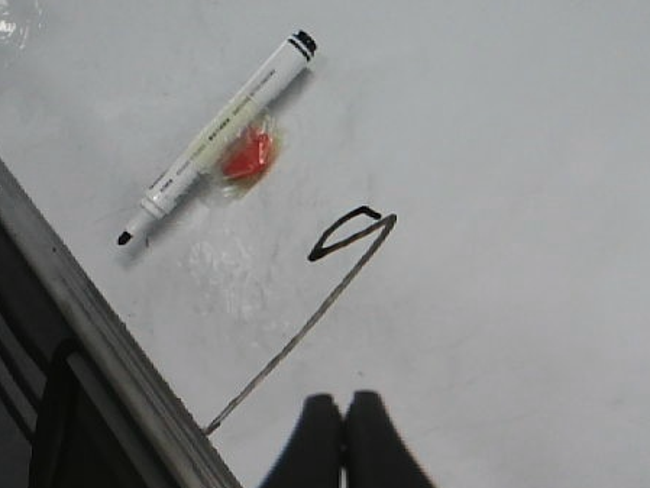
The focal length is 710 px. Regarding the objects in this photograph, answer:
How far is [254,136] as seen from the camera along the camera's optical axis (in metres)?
0.366

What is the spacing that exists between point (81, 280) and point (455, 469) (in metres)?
0.216

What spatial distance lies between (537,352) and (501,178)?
80 millimetres

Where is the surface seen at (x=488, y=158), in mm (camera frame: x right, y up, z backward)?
(75, 39, -322)

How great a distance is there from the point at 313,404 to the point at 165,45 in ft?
1.178

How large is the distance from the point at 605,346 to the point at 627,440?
1.41 inches

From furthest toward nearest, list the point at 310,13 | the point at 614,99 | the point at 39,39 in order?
the point at 39,39
the point at 310,13
the point at 614,99

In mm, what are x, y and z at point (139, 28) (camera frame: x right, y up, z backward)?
(-112, 130, -435)

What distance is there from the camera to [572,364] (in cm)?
27.5

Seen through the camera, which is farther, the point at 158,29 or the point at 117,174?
the point at 158,29

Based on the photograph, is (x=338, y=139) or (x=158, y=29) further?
(x=158, y=29)

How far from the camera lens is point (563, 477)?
0.261m

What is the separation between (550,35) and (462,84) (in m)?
0.046

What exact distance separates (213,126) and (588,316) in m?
0.201

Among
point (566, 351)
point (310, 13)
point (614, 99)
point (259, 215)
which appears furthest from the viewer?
point (310, 13)

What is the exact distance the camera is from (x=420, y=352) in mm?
299

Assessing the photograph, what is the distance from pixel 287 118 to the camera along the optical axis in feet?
1.221

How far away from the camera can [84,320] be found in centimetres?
36.2

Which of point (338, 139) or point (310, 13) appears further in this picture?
point (310, 13)

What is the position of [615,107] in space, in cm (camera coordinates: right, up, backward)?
(12.7, 5.9, -30.9)

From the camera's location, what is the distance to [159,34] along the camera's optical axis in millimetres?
427

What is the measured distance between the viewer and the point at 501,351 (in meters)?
0.287

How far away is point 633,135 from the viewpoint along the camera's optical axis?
301 millimetres
